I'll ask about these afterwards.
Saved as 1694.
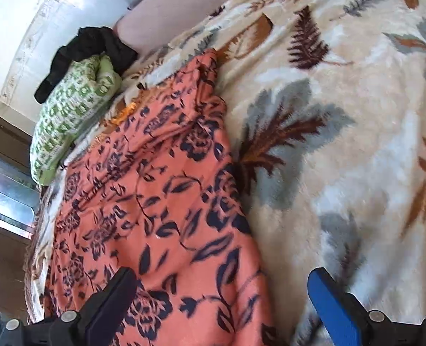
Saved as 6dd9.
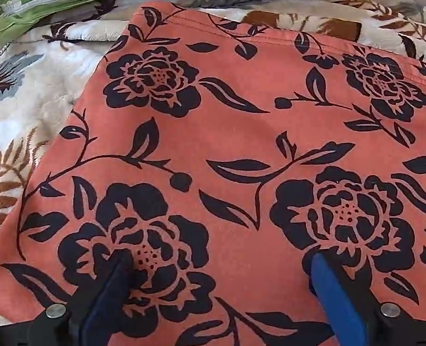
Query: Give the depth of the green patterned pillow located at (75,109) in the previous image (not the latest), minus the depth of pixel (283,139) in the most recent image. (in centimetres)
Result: 43.5 cm.
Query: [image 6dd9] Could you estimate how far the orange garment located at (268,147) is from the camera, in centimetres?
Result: About 15.3 cm.
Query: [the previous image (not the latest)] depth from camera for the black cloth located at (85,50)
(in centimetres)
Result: About 62.2 cm.
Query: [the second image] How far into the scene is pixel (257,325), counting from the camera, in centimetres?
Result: About 9.9 cm.
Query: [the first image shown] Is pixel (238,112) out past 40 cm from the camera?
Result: No.
